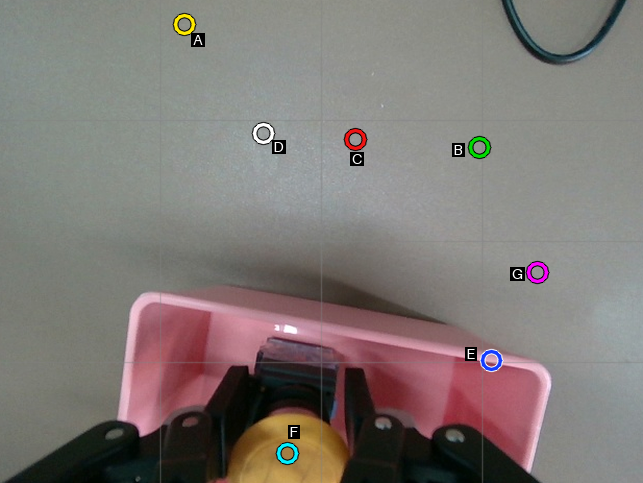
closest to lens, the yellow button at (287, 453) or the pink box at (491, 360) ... yellow button
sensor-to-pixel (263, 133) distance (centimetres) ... 20.1
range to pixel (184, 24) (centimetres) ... 20.0
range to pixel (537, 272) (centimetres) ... 20.2
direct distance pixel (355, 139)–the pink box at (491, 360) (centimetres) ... 11.9
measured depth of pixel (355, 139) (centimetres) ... 20.0
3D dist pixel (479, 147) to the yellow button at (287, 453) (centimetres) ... 16.3
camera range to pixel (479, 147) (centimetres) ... 19.9
